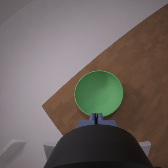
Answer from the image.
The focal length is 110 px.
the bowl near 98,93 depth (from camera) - 19.0 in.
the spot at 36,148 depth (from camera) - 44.4 in.
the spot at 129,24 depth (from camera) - 63.2 in.
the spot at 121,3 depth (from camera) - 76.1 in.
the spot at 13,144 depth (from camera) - 39.2 in.
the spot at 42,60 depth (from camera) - 63.9 in.
